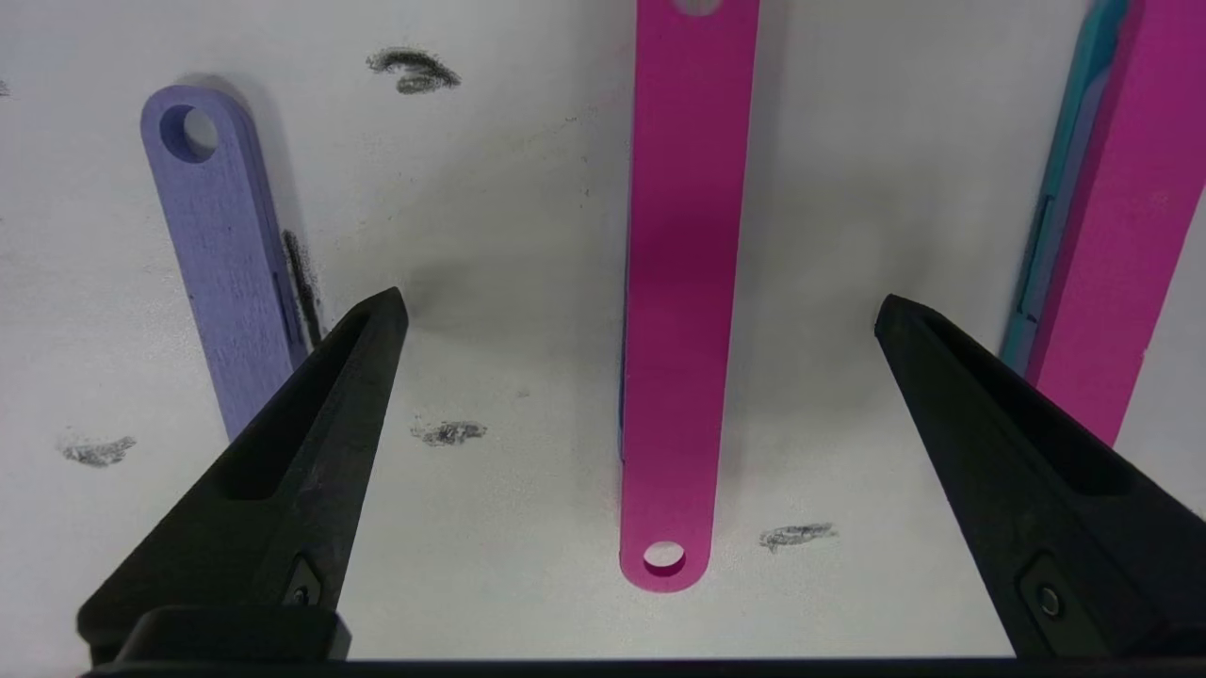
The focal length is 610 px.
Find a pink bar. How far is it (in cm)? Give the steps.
Pixel: (683, 282)
Edges: (626, 293), (733, 297)
Size in the image = √((733 − 626)² + (297 − 293)²) = 107 px
Actual size ≈ 2.0 cm
Distance = focal length × actual size / size in the image = 610 × 2.0 / 107 = 11.4 cm
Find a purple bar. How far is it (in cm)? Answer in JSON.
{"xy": [227, 264], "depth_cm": 11.9}
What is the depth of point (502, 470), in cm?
14.1
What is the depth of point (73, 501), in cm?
14.5
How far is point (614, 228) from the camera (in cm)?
12.4
